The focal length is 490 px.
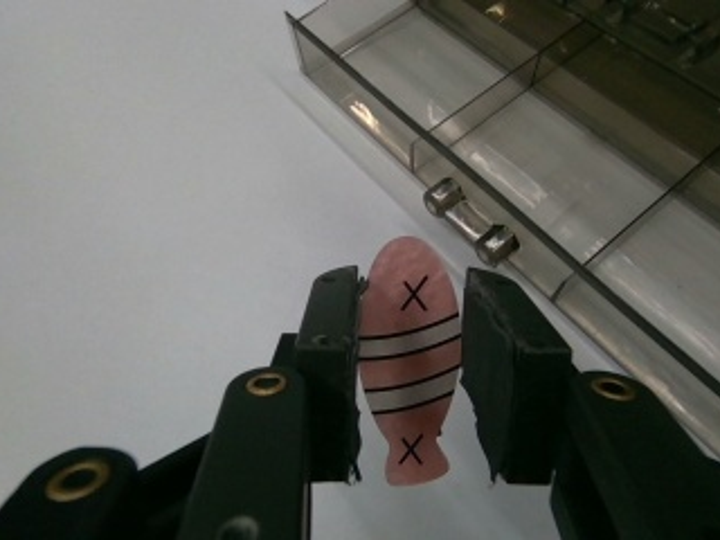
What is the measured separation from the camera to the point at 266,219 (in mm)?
189

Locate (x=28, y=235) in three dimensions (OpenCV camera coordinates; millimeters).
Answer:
(-133, -14, 195)

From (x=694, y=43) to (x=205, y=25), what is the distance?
0.209 meters

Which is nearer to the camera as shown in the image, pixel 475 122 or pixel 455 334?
pixel 455 334

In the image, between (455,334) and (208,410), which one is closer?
(455,334)

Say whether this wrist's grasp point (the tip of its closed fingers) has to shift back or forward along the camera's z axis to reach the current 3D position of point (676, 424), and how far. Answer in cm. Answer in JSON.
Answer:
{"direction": "back", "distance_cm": 5.2}

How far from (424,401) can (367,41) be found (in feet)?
0.609

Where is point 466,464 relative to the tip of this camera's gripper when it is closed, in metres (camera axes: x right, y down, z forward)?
(0.023, 0.051, 0.032)

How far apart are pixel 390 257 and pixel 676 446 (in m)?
0.057

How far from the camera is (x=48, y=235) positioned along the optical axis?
0.638 ft

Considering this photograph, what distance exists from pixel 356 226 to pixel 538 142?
0.267ft

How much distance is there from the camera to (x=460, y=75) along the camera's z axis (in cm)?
21.4

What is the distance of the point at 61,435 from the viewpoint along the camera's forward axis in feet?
0.520

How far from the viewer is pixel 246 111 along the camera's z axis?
0.704 feet

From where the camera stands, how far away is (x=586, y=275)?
136 millimetres

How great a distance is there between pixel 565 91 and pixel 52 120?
0.228 metres

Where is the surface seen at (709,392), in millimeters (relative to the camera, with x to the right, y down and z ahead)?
(107, 37, 148)

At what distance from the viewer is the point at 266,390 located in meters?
0.067

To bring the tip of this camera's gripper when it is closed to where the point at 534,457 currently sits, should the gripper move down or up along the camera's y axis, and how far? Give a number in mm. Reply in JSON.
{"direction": "down", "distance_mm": 22}

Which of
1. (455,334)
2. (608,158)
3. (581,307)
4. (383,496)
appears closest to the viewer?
(455,334)

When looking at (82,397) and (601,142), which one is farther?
(601,142)

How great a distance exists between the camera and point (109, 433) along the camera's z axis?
0.158m

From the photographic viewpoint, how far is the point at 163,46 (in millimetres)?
239

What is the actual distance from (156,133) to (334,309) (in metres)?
0.170

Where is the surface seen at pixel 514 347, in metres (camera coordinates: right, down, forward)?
(0.022, 0.011, 0.071)

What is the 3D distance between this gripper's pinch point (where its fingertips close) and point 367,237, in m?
0.072

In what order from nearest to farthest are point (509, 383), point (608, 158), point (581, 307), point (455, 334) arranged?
point (509, 383) → point (455, 334) → point (581, 307) → point (608, 158)
